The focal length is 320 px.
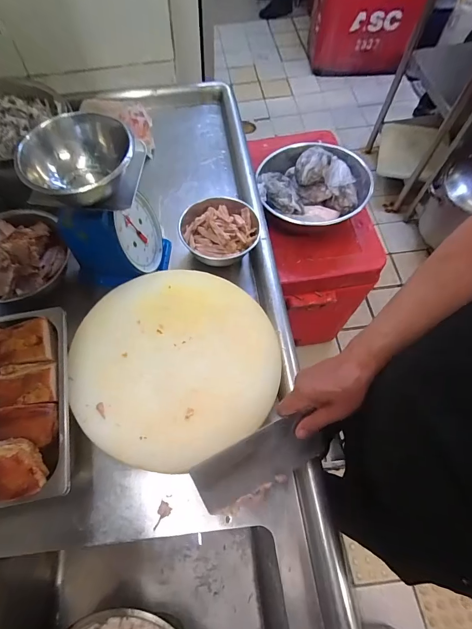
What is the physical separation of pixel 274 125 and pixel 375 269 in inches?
72.86

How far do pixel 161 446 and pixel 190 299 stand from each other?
27.0 cm

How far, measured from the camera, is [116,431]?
47.0cm

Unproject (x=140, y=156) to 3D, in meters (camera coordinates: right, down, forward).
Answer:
(-0.169, -0.262, 0.583)

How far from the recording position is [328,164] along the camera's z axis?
1.106 m

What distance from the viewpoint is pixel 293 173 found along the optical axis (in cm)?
115.4

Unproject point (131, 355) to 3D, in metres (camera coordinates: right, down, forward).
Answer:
(-0.186, 0.077, 0.546)

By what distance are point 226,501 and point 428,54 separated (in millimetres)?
2474

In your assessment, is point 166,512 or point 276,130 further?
point 276,130

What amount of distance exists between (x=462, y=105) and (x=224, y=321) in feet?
5.287

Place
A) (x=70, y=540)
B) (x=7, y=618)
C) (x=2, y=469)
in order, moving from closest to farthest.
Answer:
(x=2, y=469) → (x=70, y=540) → (x=7, y=618)

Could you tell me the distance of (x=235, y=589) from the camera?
71.3cm

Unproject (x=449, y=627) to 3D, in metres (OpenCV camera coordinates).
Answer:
(0.733, 1.086, 1.042)

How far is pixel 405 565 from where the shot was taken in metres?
0.463

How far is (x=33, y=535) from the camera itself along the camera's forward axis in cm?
44.7

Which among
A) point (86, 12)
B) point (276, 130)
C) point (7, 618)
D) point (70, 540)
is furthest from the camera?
point (276, 130)

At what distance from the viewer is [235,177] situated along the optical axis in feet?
2.989

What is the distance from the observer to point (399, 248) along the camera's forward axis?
2042 millimetres

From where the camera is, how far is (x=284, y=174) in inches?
45.92

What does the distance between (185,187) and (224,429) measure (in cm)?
64.8

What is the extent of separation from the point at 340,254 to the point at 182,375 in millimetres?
778

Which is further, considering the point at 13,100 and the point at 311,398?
the point at 13,100

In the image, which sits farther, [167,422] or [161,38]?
[161,38]
